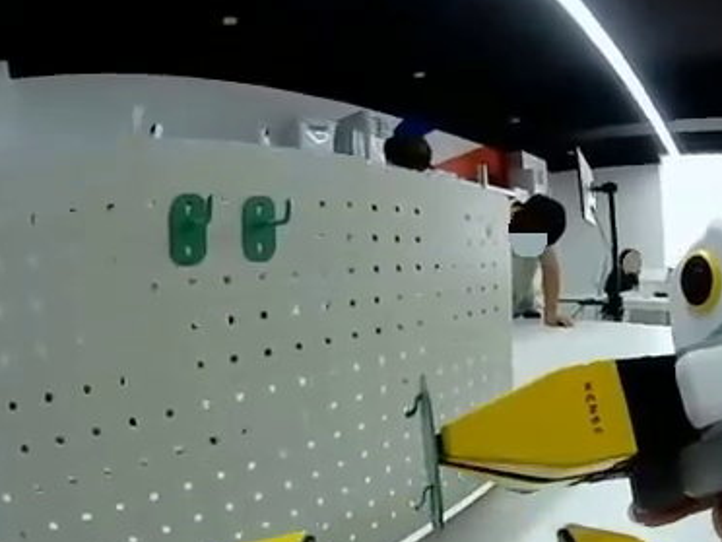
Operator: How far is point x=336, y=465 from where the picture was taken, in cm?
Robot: From the viewpoint of this photo, point x=336, y=465 is 30.6 cm away.
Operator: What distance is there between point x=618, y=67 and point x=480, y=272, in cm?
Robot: Point x=618, y=67 and point x=480, y=272 sit about 307.7 cm from each other.
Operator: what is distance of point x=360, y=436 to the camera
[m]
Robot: Point x=360, y=436 has a depth from the camera of 0.323 m.
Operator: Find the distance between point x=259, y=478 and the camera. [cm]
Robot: Measured from the camera, point x=259, y=478 is 26.3 cm away.
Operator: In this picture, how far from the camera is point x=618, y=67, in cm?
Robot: From the lens, point x=618, y=67 is about 240.1 cm away.
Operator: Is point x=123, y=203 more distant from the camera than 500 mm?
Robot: No.
